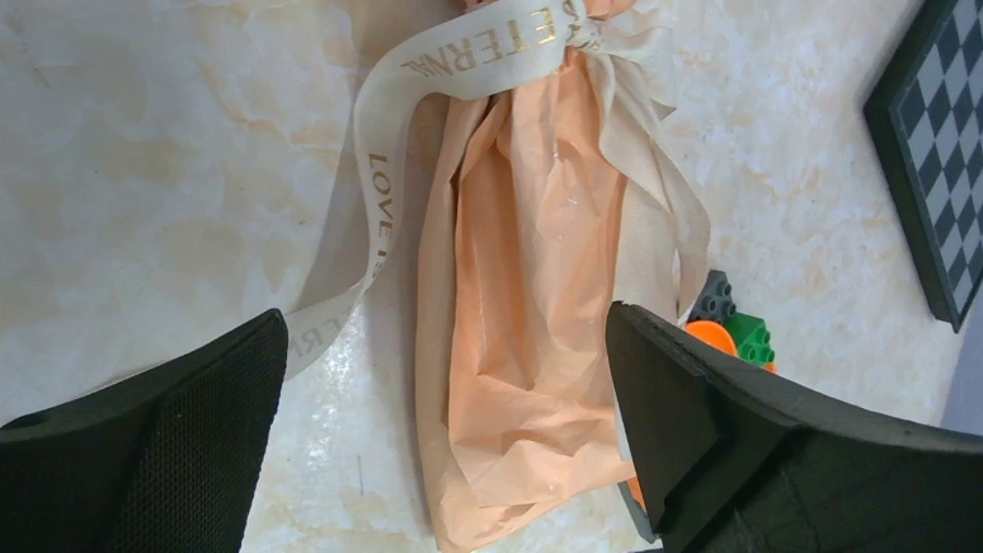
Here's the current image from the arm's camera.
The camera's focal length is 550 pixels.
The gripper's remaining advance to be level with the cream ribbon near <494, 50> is 7 cm.
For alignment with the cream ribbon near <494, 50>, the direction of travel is right.
